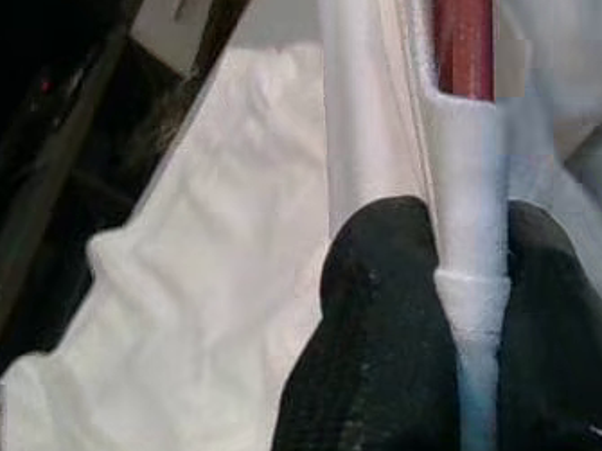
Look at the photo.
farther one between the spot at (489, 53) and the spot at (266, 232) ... The spot at (266, 232).
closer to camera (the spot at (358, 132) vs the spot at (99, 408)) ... The spot at (358, 132).
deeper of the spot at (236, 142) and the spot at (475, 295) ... The spot at (236, 142).
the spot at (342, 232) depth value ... 8.2 centimetres.
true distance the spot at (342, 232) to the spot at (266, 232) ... 41.2 centimetres.
